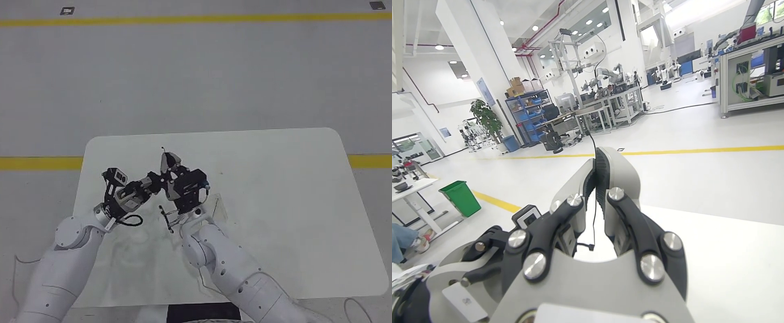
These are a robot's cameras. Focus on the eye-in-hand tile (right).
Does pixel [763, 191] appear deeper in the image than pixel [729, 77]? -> No.
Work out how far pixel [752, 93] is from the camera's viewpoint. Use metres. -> 2.08
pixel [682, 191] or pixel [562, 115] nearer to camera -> pixel [682, 191]
